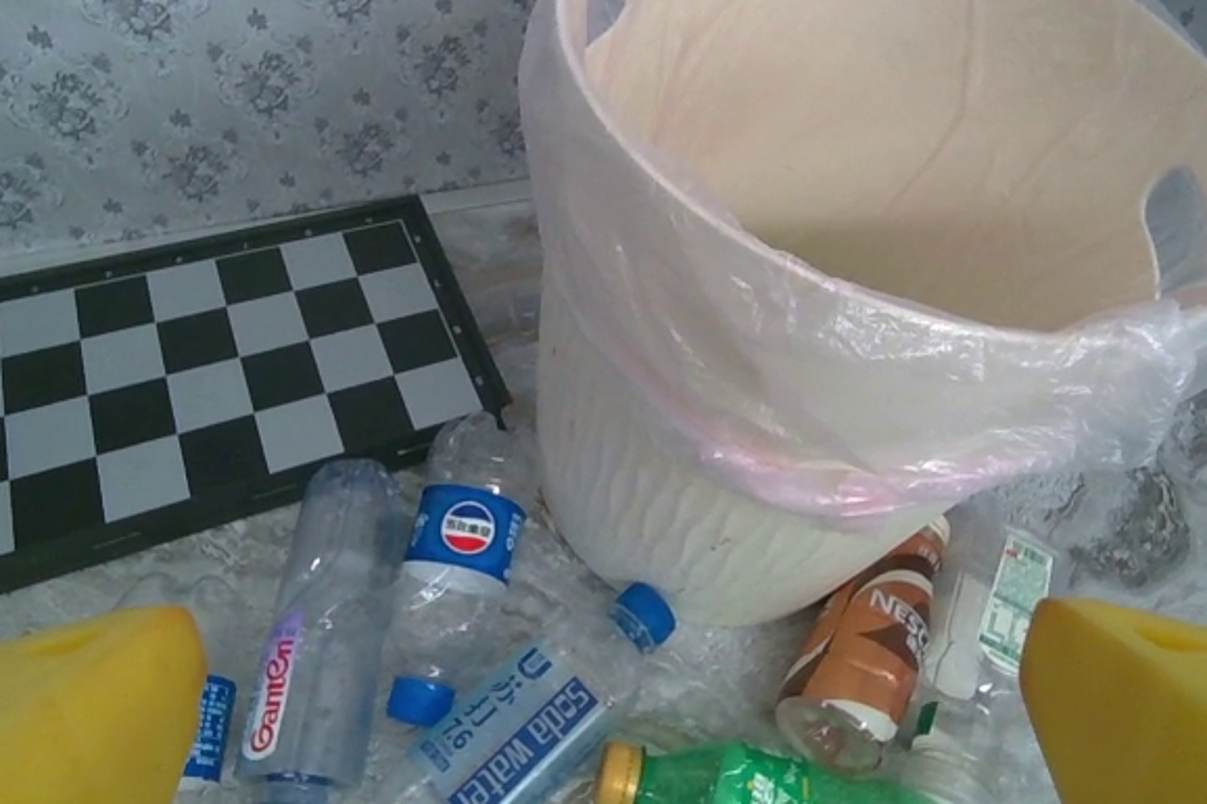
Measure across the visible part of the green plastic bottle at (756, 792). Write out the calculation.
Actual size ≈ 15.5 cm
Opposite edges: (596, 790), (923, 796)
Size in the image = √((923 − 596)² + (796 − 790)²) = 327 px
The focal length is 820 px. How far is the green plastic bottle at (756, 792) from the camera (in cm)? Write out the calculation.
Depth = focal length × actual size ÷ size in the image = 820 × 15.5 ÷ 327 = 38.9 cm
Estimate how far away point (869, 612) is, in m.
0.421
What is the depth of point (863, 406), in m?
0.230
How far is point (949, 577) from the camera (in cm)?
46.2
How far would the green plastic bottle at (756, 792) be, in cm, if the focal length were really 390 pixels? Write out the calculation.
Depth = focal length × actual size ÷ size in the image = 390 × 15.5 ÷ 327 = 18.5 cm
